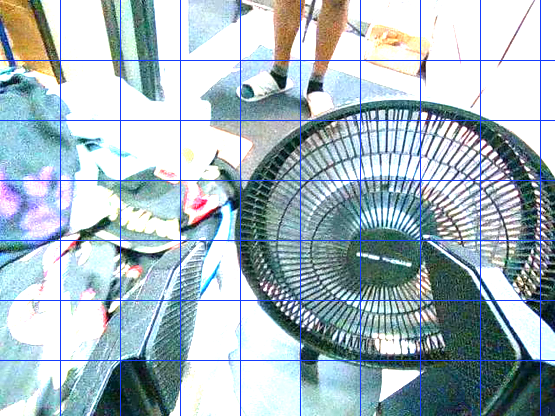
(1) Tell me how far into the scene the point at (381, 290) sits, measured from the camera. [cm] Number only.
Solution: 40
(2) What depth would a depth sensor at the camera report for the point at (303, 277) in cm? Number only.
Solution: 42
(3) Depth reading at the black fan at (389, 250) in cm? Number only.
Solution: 37
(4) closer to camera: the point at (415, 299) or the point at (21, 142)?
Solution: point at (21, 142)
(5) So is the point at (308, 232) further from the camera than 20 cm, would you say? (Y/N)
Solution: Y.
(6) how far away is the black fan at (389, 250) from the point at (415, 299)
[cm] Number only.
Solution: 7
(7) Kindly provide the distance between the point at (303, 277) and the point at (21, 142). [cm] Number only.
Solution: 30
